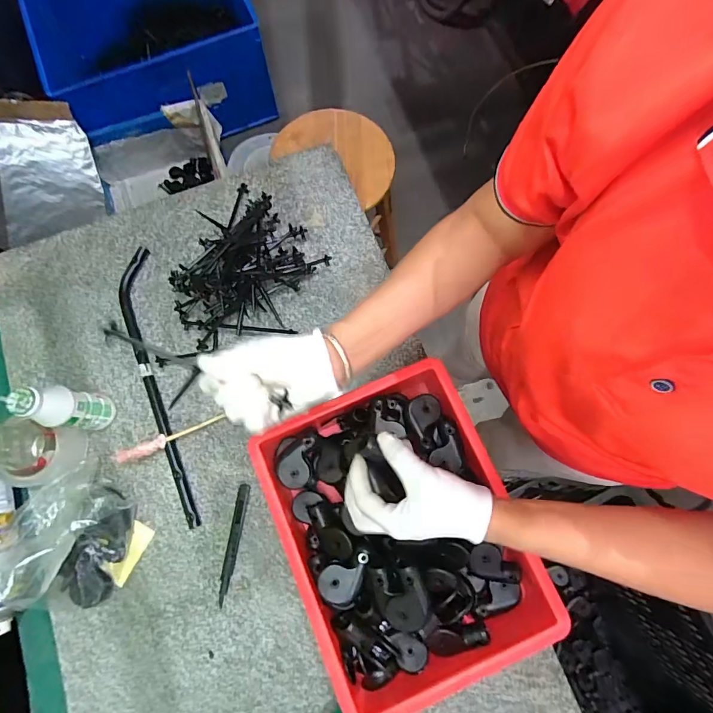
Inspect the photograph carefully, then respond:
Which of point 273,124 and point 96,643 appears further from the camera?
point 273,124

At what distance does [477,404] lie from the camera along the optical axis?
4.197 feet

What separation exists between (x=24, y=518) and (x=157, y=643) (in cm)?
23.3

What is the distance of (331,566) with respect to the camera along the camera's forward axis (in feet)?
1.48

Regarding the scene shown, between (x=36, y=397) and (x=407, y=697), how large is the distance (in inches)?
20.64

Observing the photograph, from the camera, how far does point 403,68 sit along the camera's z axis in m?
1.61

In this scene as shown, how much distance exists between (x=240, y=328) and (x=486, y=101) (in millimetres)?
1266

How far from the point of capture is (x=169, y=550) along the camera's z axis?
0.54 metres

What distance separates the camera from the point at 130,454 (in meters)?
0.54

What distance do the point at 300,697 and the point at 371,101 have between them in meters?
1.90

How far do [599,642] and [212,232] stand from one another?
44.73 inches

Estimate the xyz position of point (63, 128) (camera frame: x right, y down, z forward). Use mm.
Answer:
(-835, -649, 1151)

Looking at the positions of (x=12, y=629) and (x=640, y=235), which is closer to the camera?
(x=640, y=235)

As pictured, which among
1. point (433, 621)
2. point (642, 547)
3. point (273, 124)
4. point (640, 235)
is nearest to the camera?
point (640, 235)

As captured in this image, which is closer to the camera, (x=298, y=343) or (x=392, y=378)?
(x=298, y=343)

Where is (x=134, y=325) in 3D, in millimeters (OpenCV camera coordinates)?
(-337, -48, 615)

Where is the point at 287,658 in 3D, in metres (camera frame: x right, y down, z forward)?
(-0.087, 0.379, 0.507)

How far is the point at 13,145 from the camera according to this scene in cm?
110.0

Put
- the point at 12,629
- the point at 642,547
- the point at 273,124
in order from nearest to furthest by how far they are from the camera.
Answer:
the point at 642,547, the point at 12,629, the point at 273,124

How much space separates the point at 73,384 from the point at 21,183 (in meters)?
0.89

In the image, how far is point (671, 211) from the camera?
203 millimetres

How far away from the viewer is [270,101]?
1.44m

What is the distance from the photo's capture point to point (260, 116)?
1475mm
